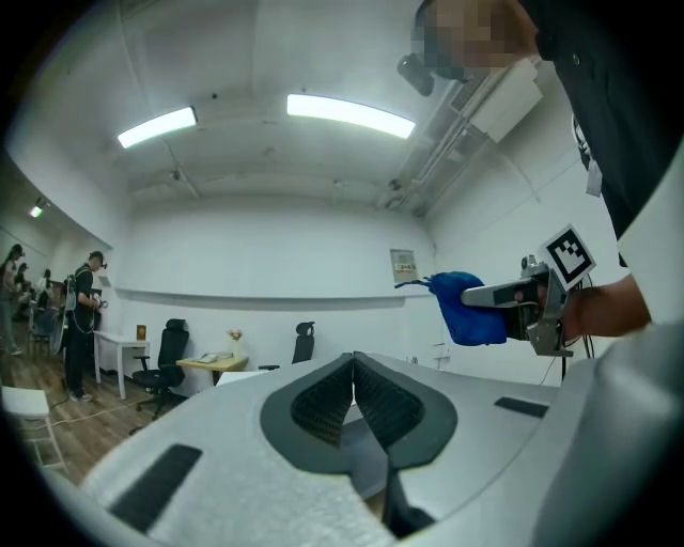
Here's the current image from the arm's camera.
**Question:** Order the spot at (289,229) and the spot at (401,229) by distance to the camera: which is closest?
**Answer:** the spot at (289,229)

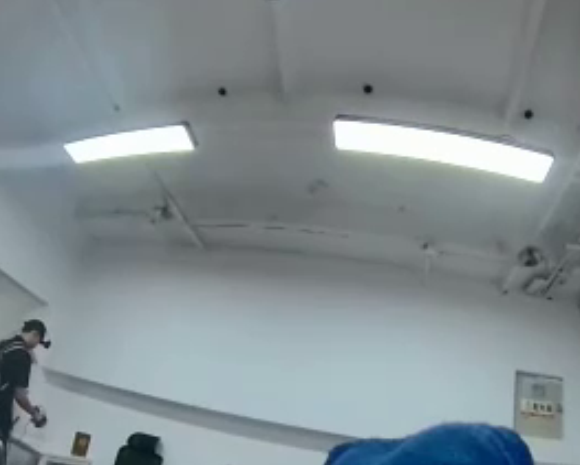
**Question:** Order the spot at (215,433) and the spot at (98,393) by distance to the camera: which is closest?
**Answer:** the spot at (215,433)

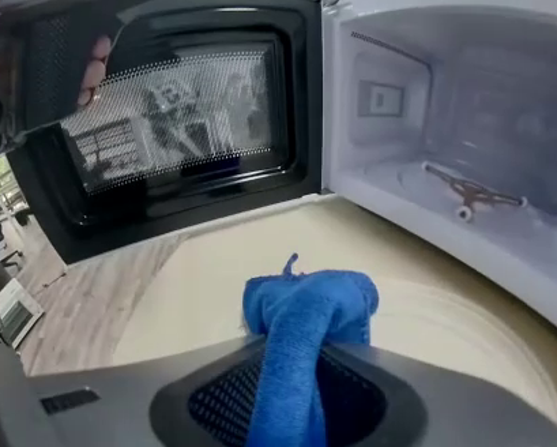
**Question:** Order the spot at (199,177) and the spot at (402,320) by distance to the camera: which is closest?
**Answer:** the spot at (402,320)

